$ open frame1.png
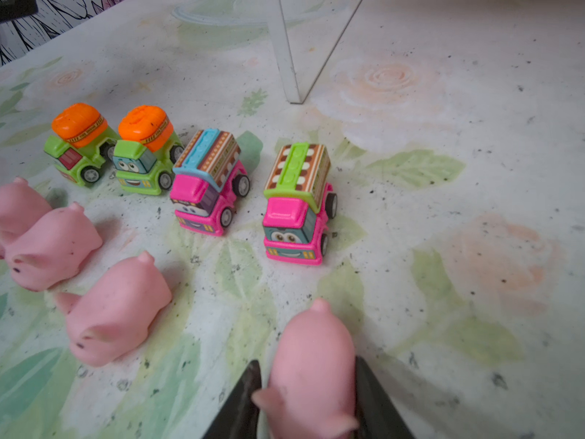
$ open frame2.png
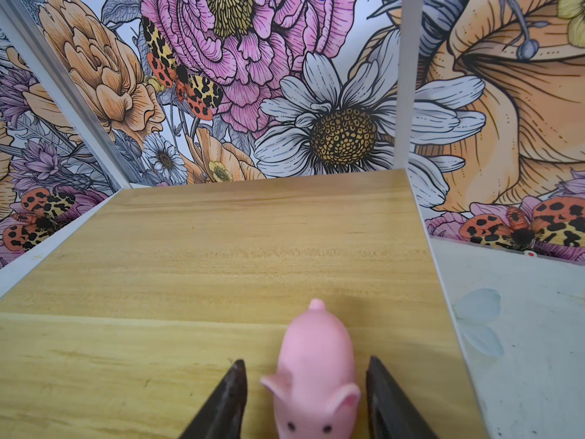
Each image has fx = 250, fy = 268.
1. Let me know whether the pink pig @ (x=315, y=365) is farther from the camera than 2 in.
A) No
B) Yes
B)
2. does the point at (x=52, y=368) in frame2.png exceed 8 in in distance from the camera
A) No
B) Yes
A)
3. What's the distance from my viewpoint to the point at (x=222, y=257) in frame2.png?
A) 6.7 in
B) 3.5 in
A)
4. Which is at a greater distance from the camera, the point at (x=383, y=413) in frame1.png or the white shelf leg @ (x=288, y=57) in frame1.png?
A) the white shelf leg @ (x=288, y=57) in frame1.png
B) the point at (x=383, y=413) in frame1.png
A)
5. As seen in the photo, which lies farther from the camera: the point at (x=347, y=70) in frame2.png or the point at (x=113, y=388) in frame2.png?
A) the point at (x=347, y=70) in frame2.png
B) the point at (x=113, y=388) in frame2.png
A)
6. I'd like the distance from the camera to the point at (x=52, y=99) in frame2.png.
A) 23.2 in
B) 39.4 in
A)
